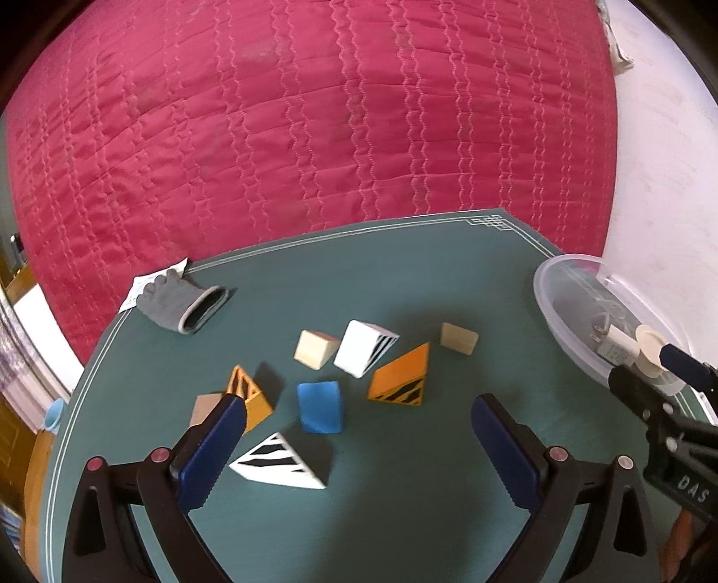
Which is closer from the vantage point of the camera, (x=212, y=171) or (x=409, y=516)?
(x=409, y=516)

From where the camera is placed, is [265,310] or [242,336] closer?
[242,336]

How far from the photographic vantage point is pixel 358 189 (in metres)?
0.454

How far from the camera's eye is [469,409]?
0.188 meters

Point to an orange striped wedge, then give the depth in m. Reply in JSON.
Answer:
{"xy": [400, 379], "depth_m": 0.190}

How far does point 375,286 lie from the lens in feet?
1.064

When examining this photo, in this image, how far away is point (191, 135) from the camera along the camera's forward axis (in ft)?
1.081

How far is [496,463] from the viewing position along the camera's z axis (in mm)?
78

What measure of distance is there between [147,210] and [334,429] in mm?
510

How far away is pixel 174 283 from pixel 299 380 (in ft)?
0.935

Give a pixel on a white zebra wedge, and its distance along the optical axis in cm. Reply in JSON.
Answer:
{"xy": [276, 462], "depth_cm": 14.4}

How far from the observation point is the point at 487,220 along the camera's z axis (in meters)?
0.453

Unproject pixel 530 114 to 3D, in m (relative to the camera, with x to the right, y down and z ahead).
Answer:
(0.357, -0.422, 0.381)

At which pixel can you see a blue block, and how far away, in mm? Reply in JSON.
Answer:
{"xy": [320, 406], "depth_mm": 189}

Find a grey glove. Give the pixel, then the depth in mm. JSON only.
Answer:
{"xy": [182, 303], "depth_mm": 323}

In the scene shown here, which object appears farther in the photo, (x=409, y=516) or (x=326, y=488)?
(x=326, y=488)

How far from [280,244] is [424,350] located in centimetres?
35.3

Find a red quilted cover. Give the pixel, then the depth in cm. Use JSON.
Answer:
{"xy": [314, 135], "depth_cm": 38.4}

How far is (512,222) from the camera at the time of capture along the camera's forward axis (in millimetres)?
441

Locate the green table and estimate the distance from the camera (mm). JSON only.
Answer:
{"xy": [404, 278], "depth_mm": 331}

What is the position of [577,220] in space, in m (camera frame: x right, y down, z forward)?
(0.586, -0.256, 0.542)

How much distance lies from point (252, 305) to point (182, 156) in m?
0.316

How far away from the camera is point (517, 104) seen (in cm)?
36.8
